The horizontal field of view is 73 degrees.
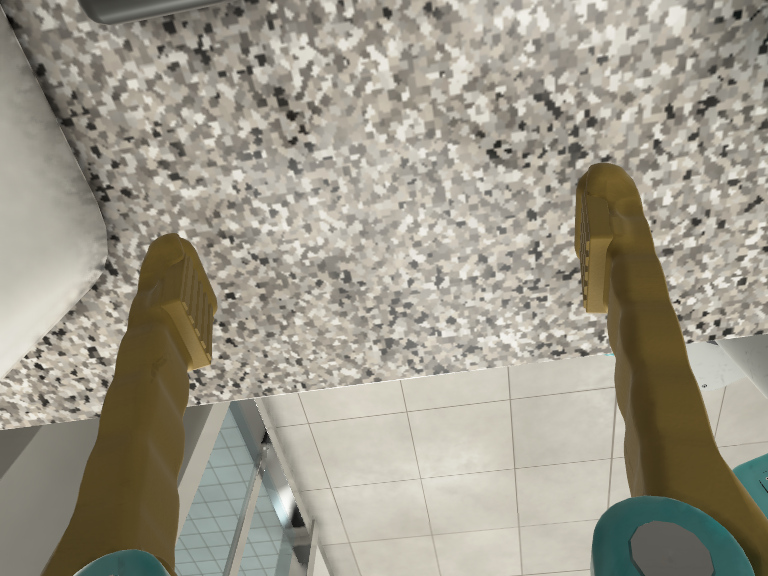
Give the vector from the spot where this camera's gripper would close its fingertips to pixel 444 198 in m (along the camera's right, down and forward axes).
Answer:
(0.031, -0.030, 0.090)

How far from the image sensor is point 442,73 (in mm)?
235

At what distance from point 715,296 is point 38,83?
367 millimetres

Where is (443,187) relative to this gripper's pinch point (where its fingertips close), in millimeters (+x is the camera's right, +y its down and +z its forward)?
(30, -35, 87)

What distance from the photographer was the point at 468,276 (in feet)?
0.950

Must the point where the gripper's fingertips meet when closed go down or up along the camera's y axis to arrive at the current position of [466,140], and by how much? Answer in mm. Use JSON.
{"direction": "up", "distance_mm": 56}

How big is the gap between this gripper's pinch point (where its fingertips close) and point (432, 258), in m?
0.111

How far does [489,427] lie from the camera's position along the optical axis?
1.543 meters

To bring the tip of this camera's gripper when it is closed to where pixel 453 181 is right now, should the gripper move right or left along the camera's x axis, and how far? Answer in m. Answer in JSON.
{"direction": "right", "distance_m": 0.035}

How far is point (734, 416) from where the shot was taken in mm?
1508

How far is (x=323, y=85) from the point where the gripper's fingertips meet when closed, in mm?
104

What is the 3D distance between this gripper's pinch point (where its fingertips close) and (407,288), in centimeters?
12.0

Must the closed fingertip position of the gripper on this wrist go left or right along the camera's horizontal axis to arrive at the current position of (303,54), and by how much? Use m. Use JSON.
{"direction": "left", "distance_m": 0.036}

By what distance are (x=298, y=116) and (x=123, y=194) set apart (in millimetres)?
102

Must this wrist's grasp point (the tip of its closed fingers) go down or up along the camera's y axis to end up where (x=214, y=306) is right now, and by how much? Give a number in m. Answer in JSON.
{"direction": "down", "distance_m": 0.022}

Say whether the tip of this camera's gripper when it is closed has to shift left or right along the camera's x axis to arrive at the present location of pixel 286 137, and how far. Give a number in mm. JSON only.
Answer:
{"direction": "left", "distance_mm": 48}

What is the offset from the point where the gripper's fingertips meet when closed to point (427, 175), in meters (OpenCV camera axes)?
(0.022, -0.041, 0.084)

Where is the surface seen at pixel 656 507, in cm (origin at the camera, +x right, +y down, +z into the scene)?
(3.7, 3.0, 6.9)

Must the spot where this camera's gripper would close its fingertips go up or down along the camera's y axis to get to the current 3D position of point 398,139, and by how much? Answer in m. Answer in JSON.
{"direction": "up", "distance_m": 0.056}

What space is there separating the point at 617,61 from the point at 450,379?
1.272 meters
